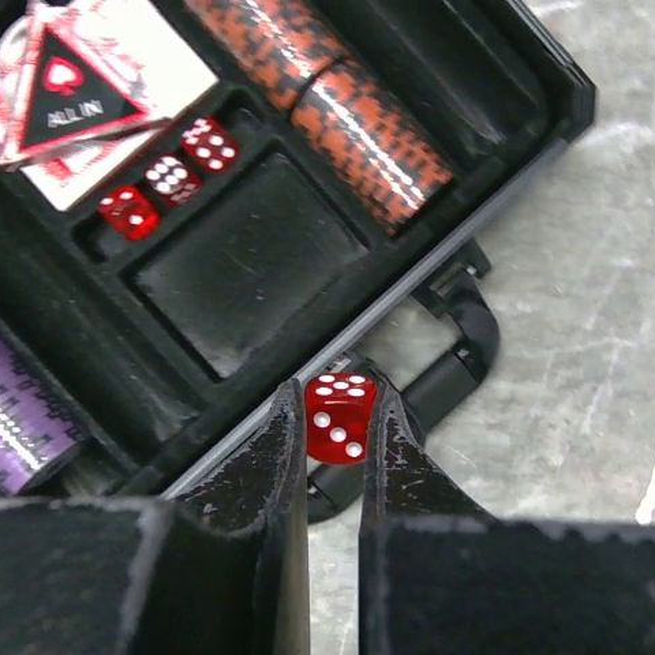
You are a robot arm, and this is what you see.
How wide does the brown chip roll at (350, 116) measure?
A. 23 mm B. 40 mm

B

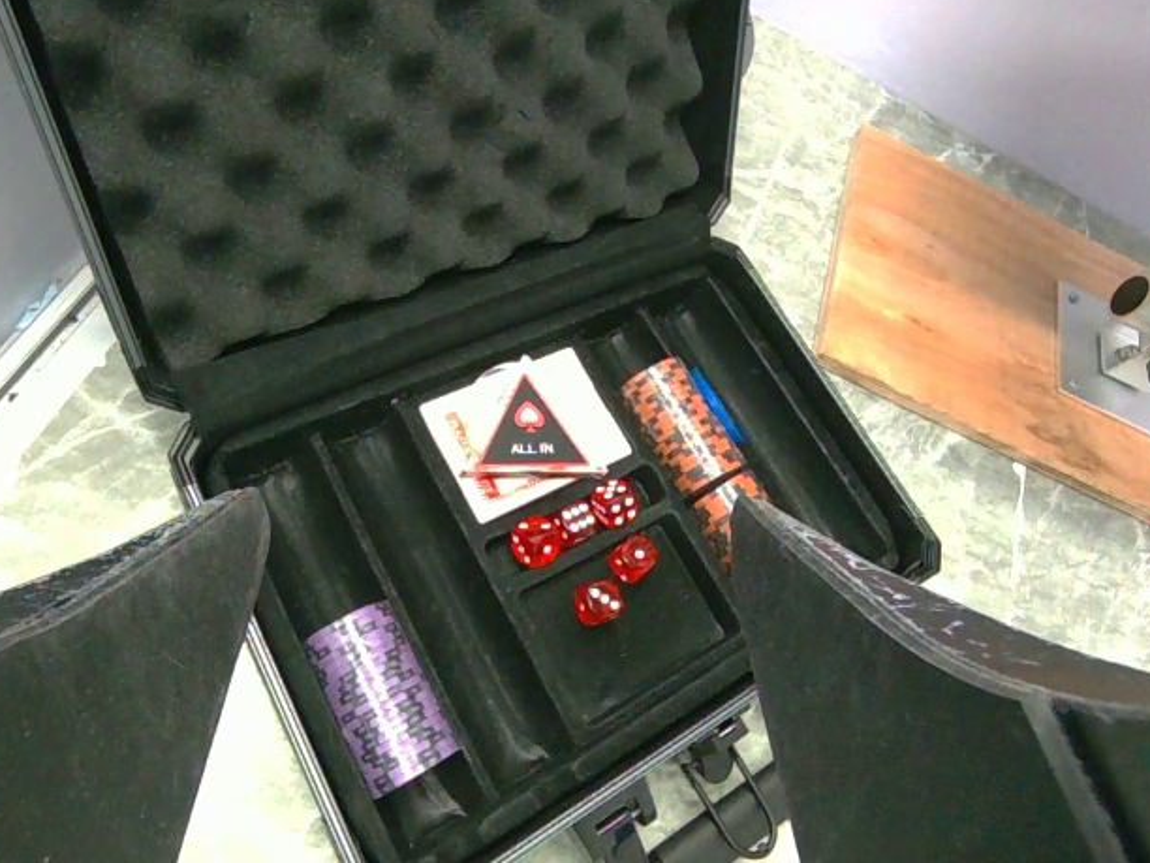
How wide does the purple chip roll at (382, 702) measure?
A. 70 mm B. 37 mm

B

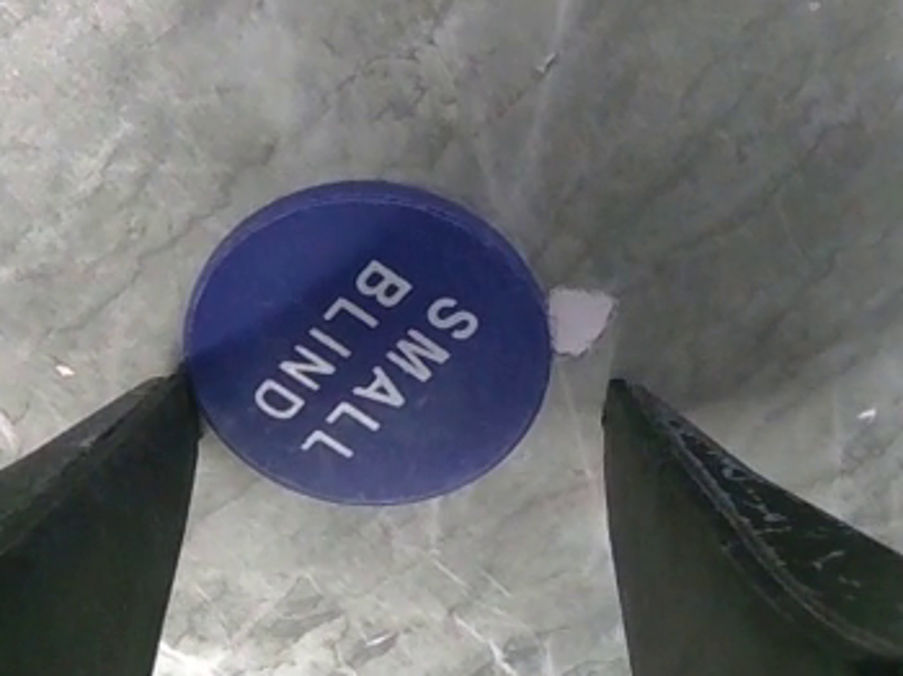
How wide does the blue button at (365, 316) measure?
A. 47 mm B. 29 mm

A

